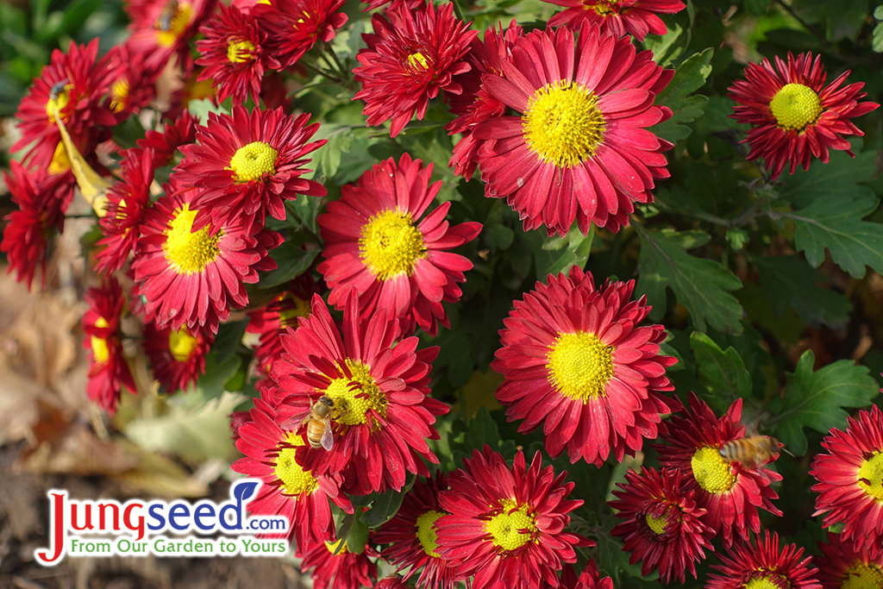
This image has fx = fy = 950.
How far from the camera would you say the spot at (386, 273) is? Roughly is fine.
Around 23 centimeters.
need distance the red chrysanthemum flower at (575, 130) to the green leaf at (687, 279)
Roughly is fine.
Around 6 centimeters.
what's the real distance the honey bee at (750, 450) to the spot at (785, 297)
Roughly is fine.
Around 9 centimeters.
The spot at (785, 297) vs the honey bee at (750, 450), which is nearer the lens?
The honey bee at (750, 450).
